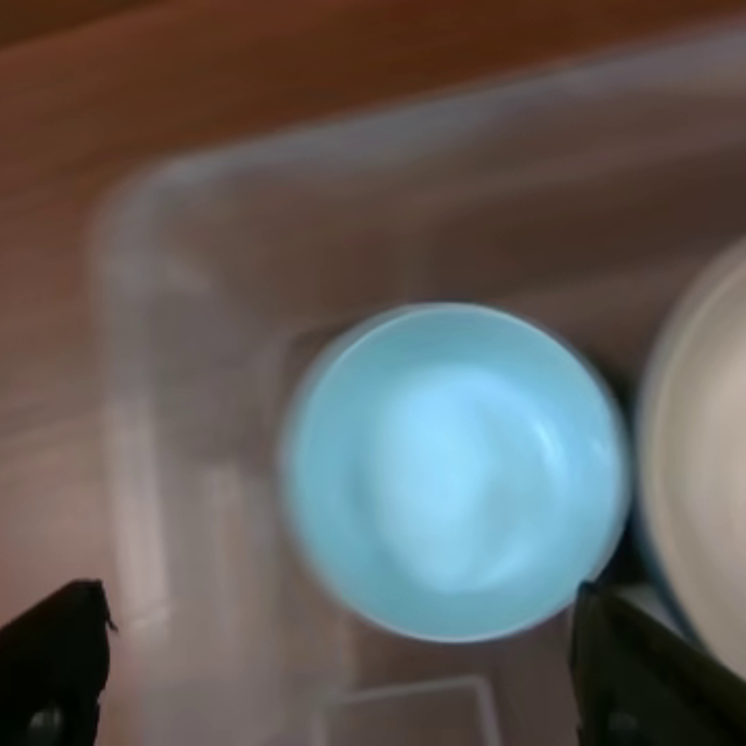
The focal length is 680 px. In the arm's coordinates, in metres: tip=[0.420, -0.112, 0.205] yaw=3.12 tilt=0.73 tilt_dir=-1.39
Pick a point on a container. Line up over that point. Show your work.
Container: at (541, 195)
Spot straight below the gripper: (421, 572)
Error right in the picture ~ 0.051 m
Error up in the picture ~ 0.142 m
Picture right, in the arm's axes = (cos(yaw), sin(yaw)) = (cos(3.12), sin(3.12)) = (-1.000, 0.022)
Picture up, in the arm's axes = (-sin(yaw), cos(yaw)) = (-0.022, -1.000)
Move = error right * picture right + error up * picture up = 0.051 * (-1.000, 0.022) + 0.142 * (-0.022, -1.000) = (-0.054, -0.141) m
New position = tip + move = (0.420, -0.112) + (-0.054, -0.141) = (0.366, -0.253) m
Distance to move = sqrt((-0.054)**2 + (-0.141)**2) = 0.151 m
Lined up already (within 0.02 m)? 0.151 >= 0.02, so no
